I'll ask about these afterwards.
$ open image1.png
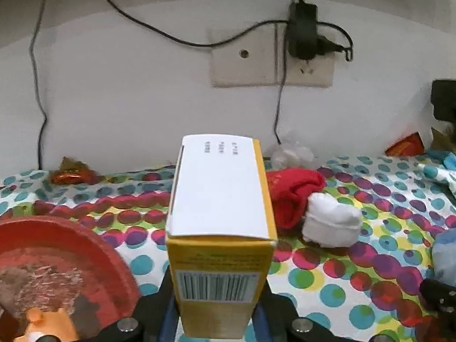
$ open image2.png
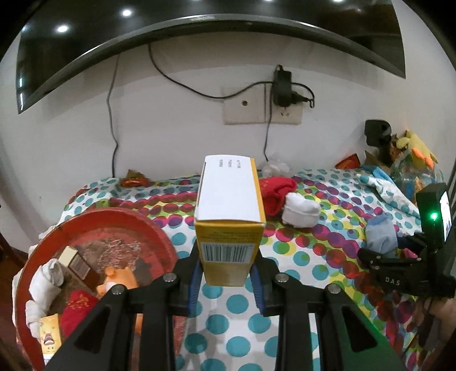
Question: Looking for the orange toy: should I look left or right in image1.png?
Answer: left

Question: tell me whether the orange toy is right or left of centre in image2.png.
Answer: left

